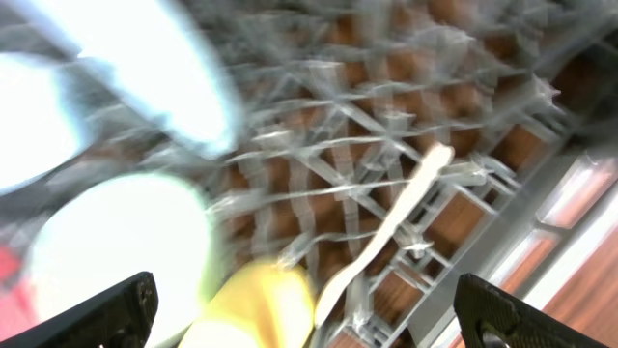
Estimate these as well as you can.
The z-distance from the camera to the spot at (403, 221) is 25.6 centimetres.
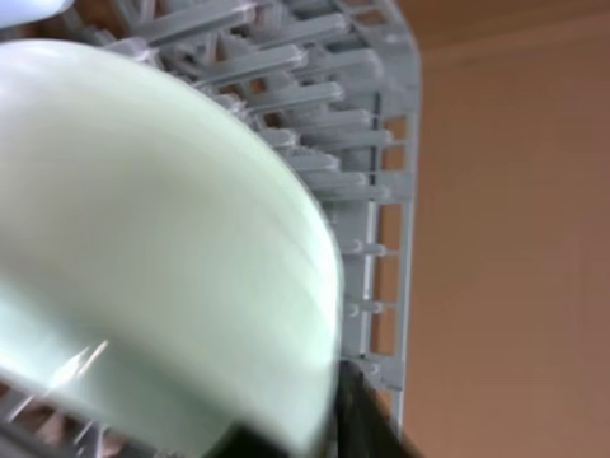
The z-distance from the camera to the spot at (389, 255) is 42.1 centimetres.
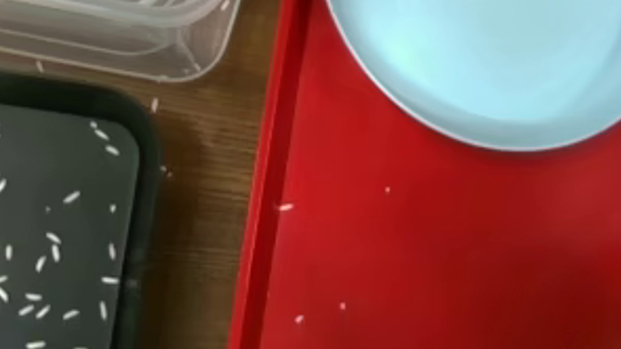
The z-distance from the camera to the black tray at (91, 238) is 28.4 centimetres.
